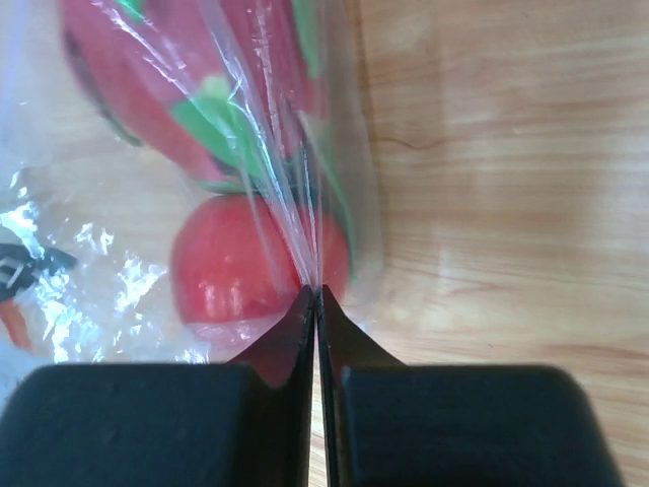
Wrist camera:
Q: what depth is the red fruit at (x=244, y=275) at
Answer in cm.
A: About 16.0 cm.
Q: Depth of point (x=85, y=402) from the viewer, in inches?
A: About 1.2 in.
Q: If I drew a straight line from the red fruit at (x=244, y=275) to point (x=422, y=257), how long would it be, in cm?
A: About 8.1 cm.
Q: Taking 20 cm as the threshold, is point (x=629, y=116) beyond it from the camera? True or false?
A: False.
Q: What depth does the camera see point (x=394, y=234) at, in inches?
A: About 7.3 in.
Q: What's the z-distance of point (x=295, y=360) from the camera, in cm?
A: About 7.8 cm.
